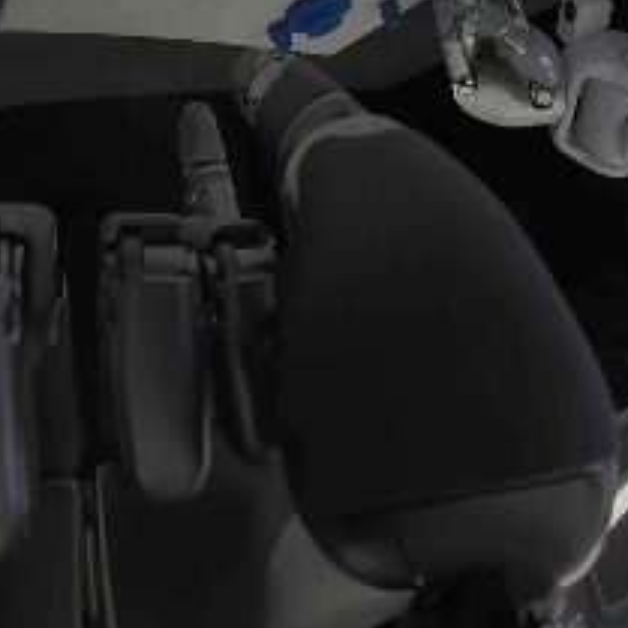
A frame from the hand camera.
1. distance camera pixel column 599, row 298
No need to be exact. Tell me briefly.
From where the picture was taken, pixel column 599, row 298 is about 106 cm away.
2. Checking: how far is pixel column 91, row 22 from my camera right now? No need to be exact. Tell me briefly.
The camera sees pixel column 91, row 22 at a depth of 20 cm.
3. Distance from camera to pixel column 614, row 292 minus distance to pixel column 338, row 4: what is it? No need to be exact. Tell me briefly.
The range offset of pixel column 614, row 292 beyond pixel column 338, row 4 is 76 cm.
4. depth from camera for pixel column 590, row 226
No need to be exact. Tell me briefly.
From where the picture was taken, pixel column 590, row 226 is about 104 cm away.
